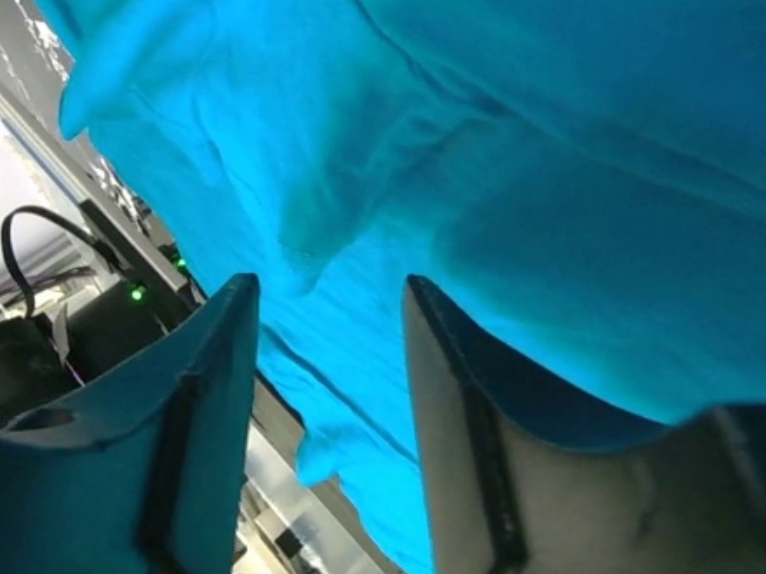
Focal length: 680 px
Question: Do you need to move left to be aligned with the blue cloth at <526, 40>?
(A) Yes
(B) No
Answer: B

Question: How far from the camera would you say the blue cloth at <526, 40> is?
(A) 42 mm
(B) 19 mm
(C) 9 mm
(D) 92 mm
Answer: D

